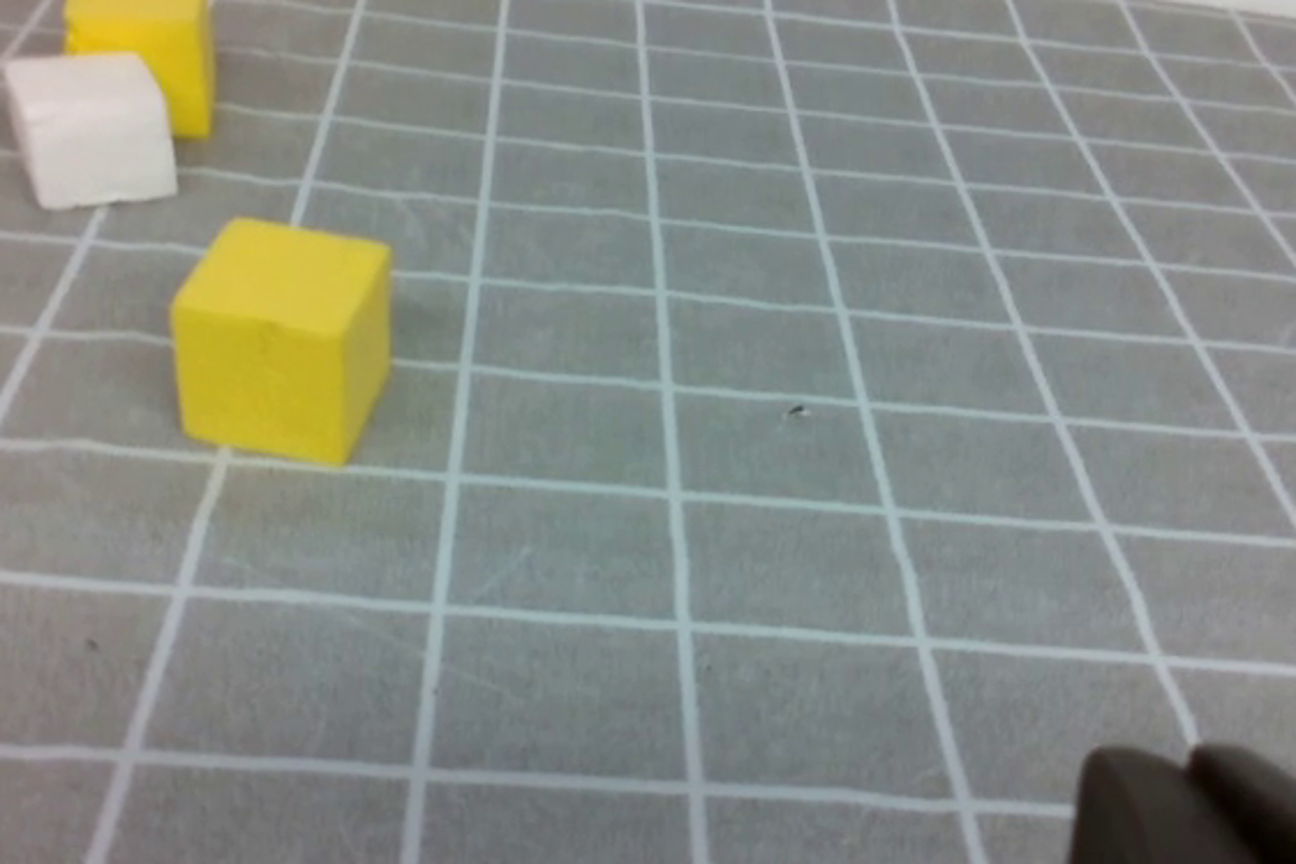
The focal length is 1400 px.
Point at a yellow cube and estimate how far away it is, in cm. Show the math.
Location: (282, 340)
Opposite edges: (260, 451), (300, 228)
Size in pixels = √((300 - 260)² + (451 - 228)²) = 227 px
True size ≈ 4.9 cm
Distance from the camera = focal length · true size / size in pixels = 1400 · 4.9 / 227 = 30.2 cm
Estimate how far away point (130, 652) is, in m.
0.255
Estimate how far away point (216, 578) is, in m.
0.271
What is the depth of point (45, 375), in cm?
31.1
